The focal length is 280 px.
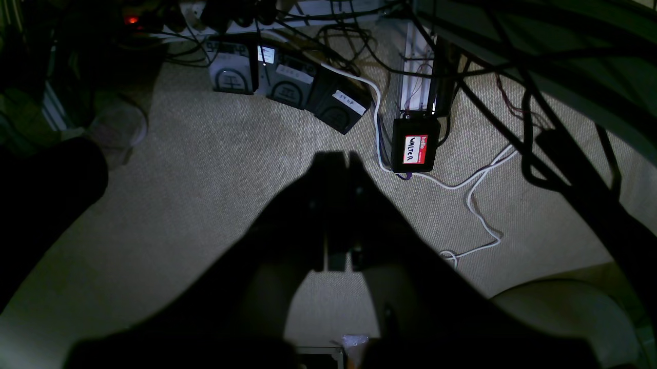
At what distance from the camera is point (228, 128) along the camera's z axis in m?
0.678

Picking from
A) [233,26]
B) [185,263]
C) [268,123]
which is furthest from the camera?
[185,263]

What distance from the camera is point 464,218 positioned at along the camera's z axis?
0.840 meters

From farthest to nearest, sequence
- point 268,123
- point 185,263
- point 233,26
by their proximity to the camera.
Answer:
point 185,263
point 268,123
point 233,26

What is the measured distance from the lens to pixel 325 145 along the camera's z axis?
0.701 metres

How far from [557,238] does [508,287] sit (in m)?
0.259

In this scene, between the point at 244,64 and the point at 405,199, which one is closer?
the point at 244,64

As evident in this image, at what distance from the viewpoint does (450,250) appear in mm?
914

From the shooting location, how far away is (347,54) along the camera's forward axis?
0.583m

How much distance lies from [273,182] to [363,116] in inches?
11.74

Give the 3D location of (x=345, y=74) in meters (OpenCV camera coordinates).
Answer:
(0.023, -0.240, 0.590)

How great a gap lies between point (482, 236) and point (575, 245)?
1.008 feet

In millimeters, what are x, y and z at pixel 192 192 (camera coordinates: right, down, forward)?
(-397, 15, 783)

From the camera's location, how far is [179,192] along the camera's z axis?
0.784 meters

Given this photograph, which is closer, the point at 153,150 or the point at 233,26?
the point at 233,26

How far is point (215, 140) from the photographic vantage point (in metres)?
0.695

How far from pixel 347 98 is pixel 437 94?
0.185 metres

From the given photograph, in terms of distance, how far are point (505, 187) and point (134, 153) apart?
1.005 m

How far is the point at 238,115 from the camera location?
2.158ft

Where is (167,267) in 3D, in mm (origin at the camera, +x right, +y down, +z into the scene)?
(-581, 280, 965)

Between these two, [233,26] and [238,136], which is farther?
[238,136]

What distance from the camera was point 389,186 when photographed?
78.0 centimetres

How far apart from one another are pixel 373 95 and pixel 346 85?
0.253 ft
